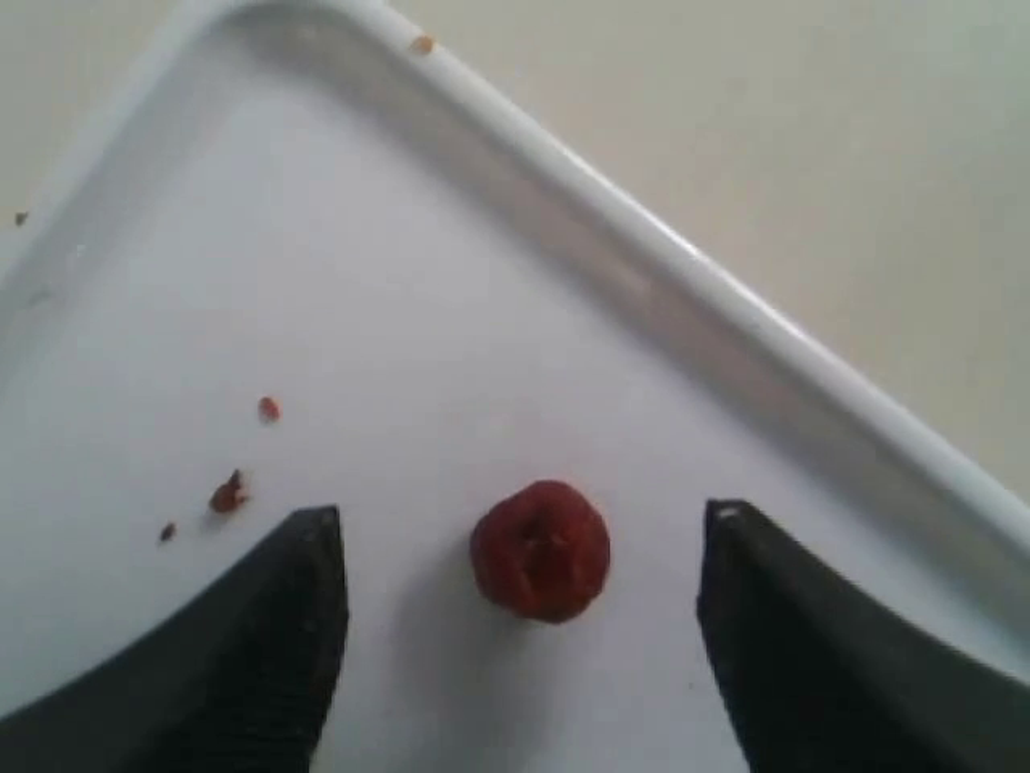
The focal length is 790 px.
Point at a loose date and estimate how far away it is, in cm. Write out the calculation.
Location: (541, 549)
Edges: (494, 603), (591, 506)
Size in pixels = sqrt((591 - 494)**2 + (603 - 506)**2) = 137 px
True size ~ 2.4 cm
Distance from the camera = focal length * true size / size in pixels = 790 * 2.4 / 137 = 13.8 cm
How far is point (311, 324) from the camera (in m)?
0.159
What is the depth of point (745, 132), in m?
0.156
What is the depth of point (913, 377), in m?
0.152
